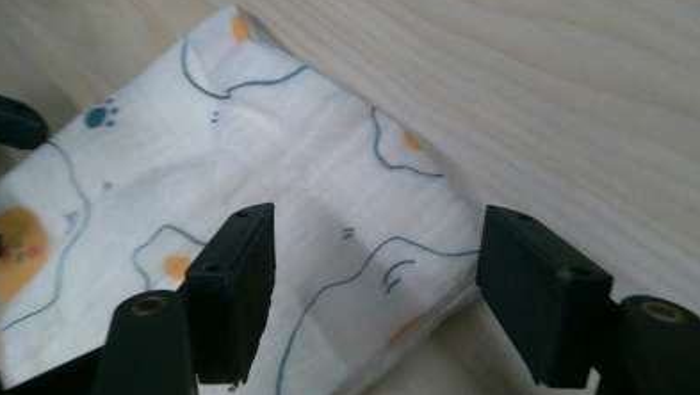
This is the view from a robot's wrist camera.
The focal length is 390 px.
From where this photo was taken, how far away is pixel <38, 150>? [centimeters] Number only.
15.6
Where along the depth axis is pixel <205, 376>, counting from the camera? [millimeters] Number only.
68
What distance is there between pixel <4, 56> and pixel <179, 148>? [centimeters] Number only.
13.7
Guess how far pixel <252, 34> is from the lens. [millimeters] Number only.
142
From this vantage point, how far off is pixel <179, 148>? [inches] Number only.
5.5
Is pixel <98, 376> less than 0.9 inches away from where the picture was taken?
No.
